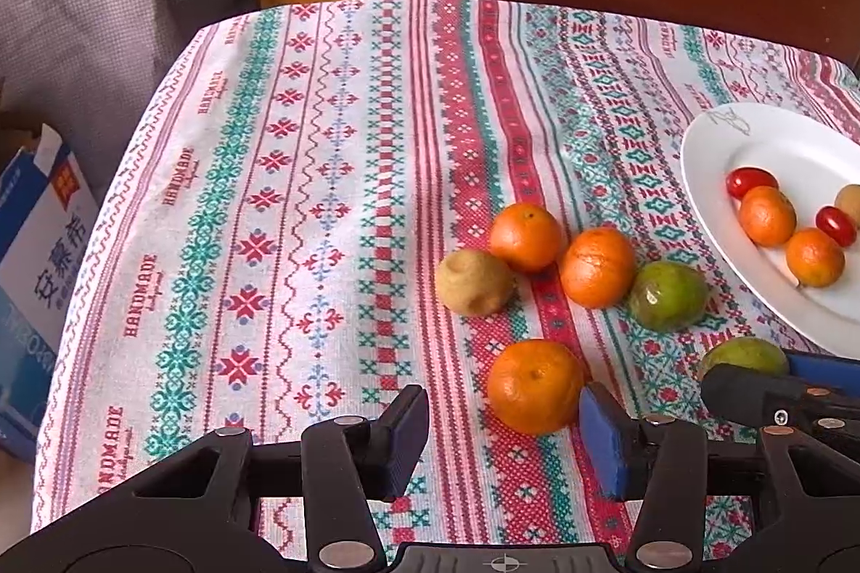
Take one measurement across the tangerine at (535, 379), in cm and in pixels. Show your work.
Real size ≈ 3.2 cm
Edge pixels: (522, 433), (545, 340)
Size in pixels = sqrt((545 - 522)^2 + (433 - 340)^2) = 96 px
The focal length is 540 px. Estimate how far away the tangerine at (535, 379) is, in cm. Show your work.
Depth = focal length * real size / size in pixels = 540 * 3.2 / 96 = 18.0 cm
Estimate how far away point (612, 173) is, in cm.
27.2
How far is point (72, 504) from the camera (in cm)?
12.8
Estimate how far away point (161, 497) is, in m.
0.067
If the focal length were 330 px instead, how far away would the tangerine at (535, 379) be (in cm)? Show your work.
Depth = focal length * real size / size in pixels = 330 * 3.2 / 96 = 11.0 cm
